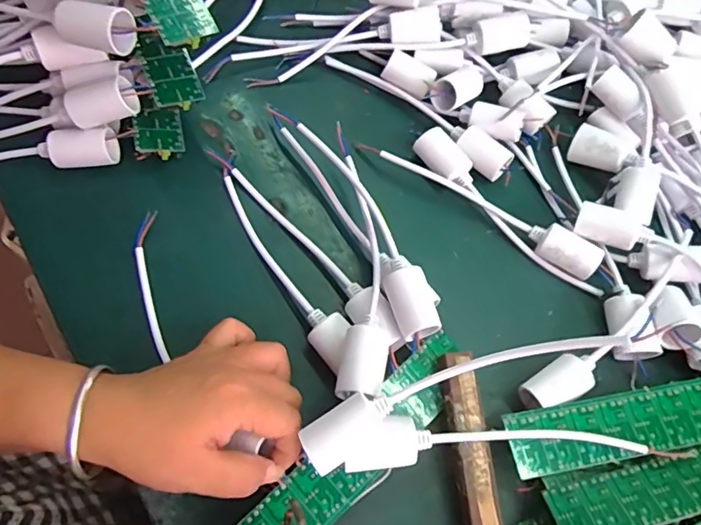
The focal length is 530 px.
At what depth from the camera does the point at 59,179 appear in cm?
40.3

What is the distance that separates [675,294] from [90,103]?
1.463ft

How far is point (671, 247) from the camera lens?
0.394 metres

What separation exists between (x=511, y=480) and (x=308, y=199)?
25.0 cm

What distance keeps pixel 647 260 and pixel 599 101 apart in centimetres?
15.0

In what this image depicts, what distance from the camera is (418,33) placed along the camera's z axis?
460 millimetres

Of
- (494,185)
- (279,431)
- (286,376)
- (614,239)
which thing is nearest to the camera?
(279,431)

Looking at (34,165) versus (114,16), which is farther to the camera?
(34,165)

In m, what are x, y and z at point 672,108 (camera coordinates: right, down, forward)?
(0.261, -0.125, 0.427)

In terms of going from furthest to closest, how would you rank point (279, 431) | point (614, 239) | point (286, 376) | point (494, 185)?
point (494, 185) > point (614, 239) > point (286, 376) > point (279, 431)

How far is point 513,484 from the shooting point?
1.116 ft

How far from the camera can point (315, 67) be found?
1.560ft

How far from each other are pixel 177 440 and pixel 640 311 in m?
0.318

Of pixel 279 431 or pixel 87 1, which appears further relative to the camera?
pixel 87 1

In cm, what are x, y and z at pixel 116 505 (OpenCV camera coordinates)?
(-16.9, 17.6, 38.1)

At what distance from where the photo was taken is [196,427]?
10.91 inches

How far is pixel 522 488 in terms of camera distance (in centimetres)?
34.0

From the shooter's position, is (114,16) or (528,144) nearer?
(114,16)

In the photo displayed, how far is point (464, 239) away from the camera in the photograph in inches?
16.56

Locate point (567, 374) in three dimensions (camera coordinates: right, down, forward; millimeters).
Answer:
(146, 75, 355)

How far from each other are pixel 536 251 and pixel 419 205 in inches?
3.92

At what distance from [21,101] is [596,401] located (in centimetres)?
47.5

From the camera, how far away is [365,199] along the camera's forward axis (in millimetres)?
389
